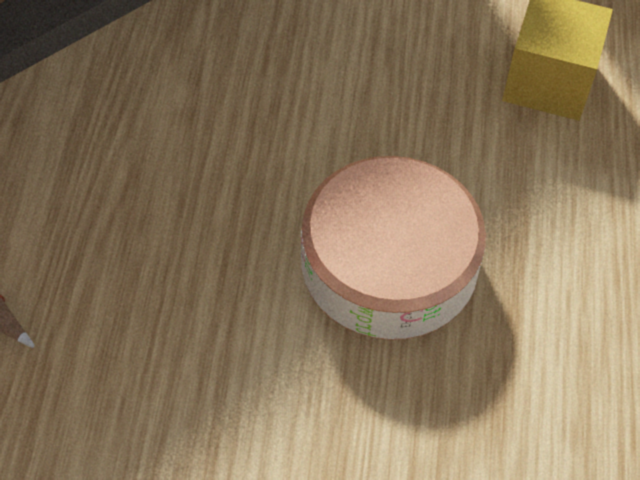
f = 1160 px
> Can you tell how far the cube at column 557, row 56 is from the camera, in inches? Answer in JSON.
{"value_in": 22.8}
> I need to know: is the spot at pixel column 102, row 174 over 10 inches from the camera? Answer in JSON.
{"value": true}
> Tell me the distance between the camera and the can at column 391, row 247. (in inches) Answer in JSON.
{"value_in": 20.8}
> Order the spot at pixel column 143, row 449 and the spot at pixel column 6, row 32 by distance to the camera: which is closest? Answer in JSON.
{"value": "spot at pixel column 143, row 449"}
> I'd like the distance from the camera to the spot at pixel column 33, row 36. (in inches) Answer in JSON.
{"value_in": 24.1}
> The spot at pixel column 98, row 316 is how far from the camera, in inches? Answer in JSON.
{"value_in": 21.5}
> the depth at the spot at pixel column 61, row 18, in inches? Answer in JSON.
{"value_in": 24.4}
